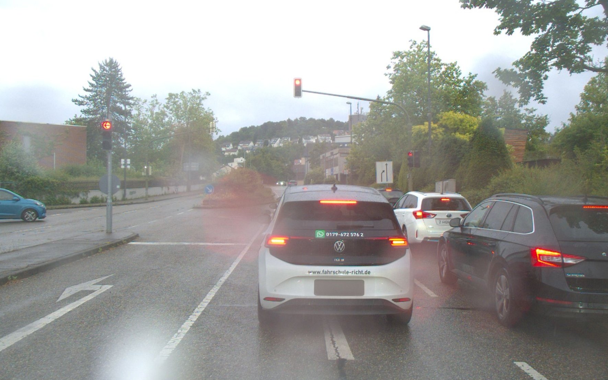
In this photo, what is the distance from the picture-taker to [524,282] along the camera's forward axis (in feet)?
19.3

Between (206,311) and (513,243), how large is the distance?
3.68 m

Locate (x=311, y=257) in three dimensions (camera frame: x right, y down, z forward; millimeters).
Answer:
(81, 673, 5752)

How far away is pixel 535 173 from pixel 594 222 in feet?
55.0

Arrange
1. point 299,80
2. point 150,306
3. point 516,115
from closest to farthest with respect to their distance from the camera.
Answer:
point 150,306, point 299,80, point 516,115

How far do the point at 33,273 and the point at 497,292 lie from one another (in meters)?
7.50

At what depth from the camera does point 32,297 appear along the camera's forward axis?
25.7ft

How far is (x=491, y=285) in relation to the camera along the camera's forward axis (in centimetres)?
699

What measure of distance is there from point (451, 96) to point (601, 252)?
5064 centimetres

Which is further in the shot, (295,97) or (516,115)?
(516,115)

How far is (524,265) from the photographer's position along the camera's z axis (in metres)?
5.88

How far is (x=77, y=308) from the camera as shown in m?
7.06

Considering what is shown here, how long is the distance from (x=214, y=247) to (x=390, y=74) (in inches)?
1799

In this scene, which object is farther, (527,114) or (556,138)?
(527,114)

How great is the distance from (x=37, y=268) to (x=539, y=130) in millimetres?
78048

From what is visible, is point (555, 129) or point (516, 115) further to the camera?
point (516, 115)

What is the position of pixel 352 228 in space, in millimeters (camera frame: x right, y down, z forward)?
(509, 384, 5814)

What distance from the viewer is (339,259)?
5775 millimetres

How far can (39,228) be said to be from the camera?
68.6ft

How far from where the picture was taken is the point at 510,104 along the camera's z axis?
3077 inches

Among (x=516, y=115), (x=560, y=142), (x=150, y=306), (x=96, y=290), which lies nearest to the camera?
(x=150, y=306)

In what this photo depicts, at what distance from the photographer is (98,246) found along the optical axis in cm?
1295

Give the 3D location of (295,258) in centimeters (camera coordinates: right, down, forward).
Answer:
(-9, 68, 577)
